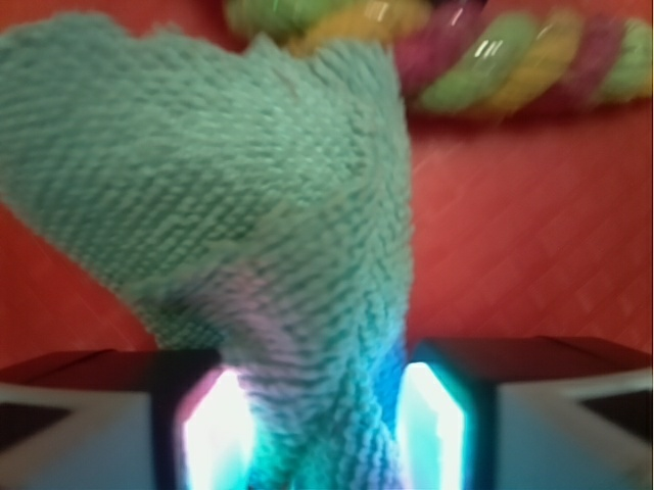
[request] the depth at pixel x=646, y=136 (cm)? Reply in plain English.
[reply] It's 7.6 cm away.
